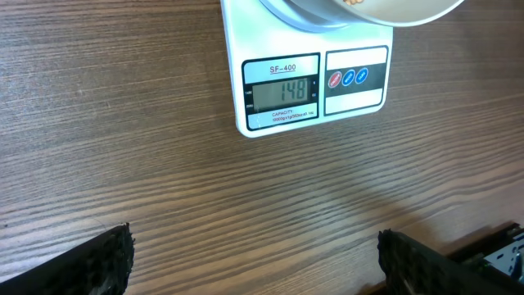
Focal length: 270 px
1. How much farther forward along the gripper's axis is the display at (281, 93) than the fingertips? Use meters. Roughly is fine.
0.14
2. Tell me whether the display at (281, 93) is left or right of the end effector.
right
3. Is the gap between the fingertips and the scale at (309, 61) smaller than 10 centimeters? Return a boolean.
False
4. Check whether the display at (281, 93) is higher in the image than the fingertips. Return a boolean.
True
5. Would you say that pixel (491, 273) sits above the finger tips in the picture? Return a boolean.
False
